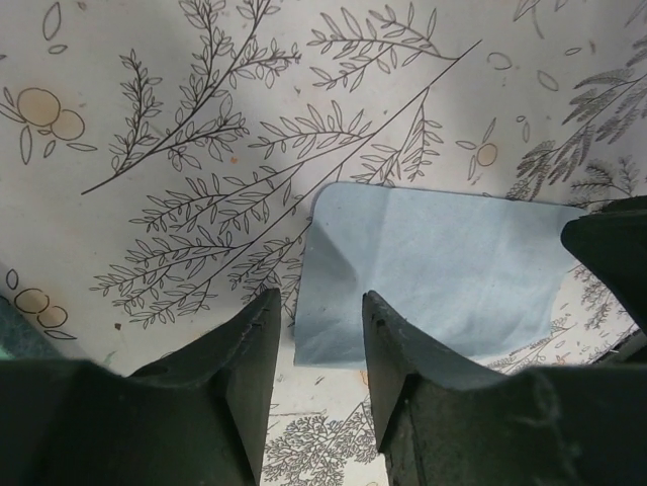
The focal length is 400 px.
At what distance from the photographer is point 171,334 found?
0.477 feet

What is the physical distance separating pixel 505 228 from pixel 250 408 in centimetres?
13.6

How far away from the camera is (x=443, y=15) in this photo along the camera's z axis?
0.128 meters

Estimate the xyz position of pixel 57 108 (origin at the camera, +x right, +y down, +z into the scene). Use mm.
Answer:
(-74, -38, 107)

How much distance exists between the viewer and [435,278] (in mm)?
173

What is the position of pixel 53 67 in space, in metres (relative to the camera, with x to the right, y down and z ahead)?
(-0.072, -0.047, 0.103)

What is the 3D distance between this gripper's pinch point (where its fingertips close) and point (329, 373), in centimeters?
4.6

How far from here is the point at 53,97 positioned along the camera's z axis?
0.347 feet

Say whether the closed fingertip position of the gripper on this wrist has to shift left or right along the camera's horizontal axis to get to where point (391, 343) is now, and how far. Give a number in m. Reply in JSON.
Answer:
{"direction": "right", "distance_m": 0.017}

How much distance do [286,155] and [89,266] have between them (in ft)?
0.242

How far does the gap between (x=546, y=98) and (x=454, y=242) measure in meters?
0.066

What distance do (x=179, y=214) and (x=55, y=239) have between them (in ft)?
0.123

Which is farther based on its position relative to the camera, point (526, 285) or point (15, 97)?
point (526, 285)

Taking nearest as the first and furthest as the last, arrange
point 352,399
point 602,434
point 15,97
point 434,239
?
point 602,434 < point 15,97 < point 434,239 < point 352,399

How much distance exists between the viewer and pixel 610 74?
6.18 inches

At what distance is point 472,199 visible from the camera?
0.531ft

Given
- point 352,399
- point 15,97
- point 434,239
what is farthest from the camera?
point 352,399

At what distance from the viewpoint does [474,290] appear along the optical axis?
0.599 ft

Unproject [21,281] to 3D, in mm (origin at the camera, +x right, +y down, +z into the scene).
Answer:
(-95, 11, 122)

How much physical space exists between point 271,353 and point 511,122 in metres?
0.124

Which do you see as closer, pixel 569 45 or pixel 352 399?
pixel 569 45

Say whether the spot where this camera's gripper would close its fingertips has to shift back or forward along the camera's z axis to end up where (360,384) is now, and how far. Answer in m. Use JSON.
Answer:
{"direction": "forward", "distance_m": 0.036}

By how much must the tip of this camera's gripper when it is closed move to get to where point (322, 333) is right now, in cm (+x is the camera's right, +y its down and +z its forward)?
(0.1, 1.7, 1.7)

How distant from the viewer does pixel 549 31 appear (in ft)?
0.465

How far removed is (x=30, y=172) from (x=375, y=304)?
0.108 m

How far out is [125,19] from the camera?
0.104 m

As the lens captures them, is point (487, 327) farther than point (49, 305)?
Yes
